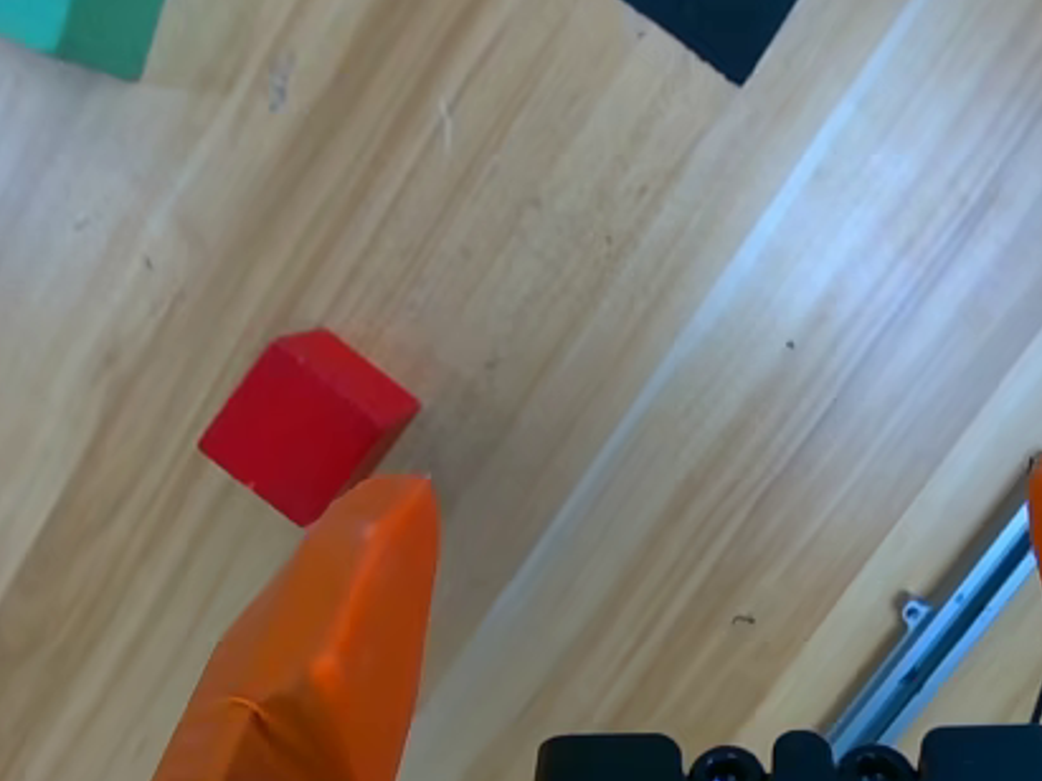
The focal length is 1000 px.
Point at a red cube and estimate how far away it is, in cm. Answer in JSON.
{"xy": [310, 419], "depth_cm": 28.0}
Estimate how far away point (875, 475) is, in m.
0.320
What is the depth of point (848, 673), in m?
0.333
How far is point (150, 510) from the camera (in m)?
0.330
